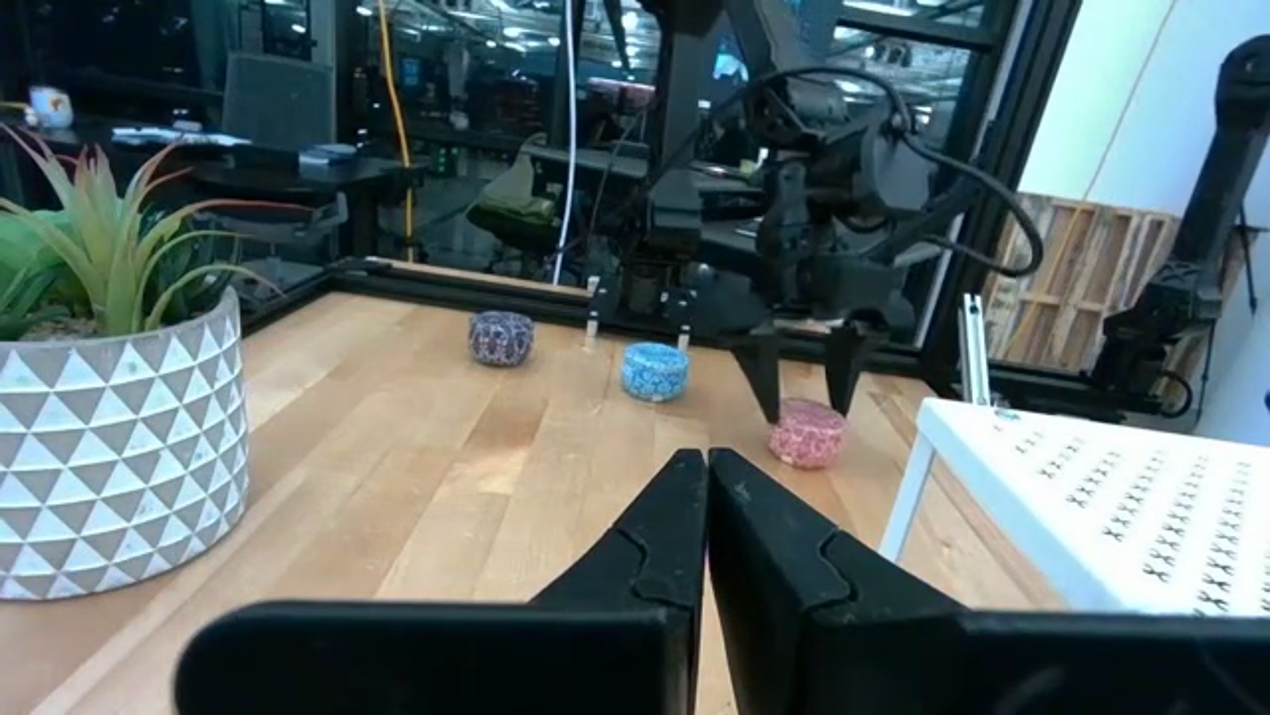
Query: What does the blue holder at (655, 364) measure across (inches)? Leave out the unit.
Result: 2.4
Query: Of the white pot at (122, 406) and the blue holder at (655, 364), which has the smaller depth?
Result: white pot
